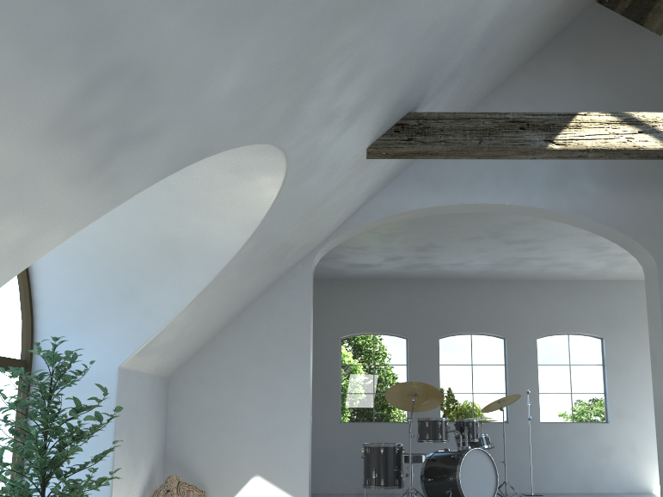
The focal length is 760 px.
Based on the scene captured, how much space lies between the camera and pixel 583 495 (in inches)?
386

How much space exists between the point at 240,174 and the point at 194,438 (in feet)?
7.89

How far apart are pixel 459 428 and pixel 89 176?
684 cm

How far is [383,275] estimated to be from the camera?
1054 cm

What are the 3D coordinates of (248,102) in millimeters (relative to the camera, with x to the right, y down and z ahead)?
(-307, -538, 2847)

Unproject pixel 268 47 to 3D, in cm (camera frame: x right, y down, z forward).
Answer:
(-21, -68, 262)

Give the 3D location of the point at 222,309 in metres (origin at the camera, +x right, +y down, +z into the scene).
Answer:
(-0.72, 0.40, 5.07)

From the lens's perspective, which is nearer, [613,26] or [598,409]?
[613,26]

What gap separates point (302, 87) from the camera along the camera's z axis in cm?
310

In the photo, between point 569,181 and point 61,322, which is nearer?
point 61,322

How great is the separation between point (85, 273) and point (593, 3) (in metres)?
4.40

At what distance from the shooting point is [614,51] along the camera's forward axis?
597 cm

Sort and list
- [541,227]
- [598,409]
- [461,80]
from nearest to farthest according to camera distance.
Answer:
[461,80]
[541,227]
[598,409]

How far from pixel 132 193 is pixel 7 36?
1080 millimetres

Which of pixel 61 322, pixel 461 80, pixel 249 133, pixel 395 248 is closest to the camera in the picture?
pixel 249 133

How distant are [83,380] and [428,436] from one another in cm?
466

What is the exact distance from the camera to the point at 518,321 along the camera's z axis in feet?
35.0

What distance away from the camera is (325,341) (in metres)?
10.7

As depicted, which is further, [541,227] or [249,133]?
[541,227]

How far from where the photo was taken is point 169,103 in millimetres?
2435

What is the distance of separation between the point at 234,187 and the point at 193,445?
2308mm

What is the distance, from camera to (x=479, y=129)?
14.9 ft

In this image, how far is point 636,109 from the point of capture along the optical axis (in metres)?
5.86
